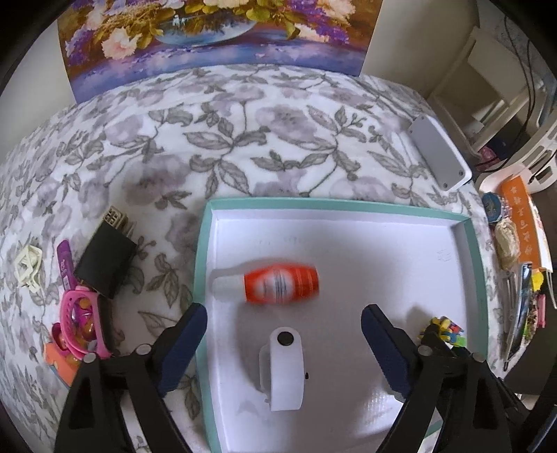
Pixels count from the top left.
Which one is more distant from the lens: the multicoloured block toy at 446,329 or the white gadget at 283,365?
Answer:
The multicoloured block toy lies farther out.
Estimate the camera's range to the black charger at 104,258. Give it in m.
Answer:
The black charger at 104,258 sits about 0.124 metres away.
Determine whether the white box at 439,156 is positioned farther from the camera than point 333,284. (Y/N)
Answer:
Y
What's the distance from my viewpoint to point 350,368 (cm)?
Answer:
That's 15.1 centimetres.
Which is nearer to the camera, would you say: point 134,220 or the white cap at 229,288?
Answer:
The nearer one is the white cap at 229,288.
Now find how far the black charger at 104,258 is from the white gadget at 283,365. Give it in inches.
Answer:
My estimate is 5.9 inches.
